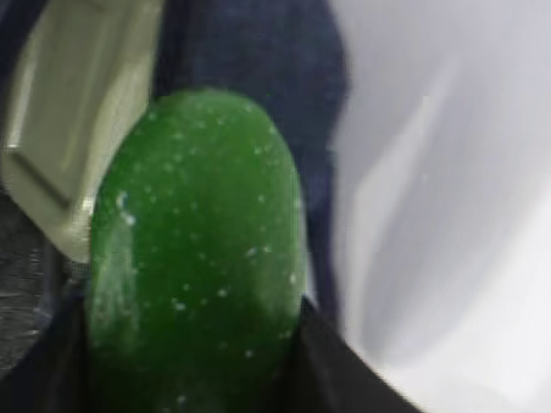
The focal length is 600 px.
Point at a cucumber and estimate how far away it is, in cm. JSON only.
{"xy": [198, 278], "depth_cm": 8.6}
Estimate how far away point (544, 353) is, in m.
0.191
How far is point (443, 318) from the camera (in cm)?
21.5
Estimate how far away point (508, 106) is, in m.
0.198
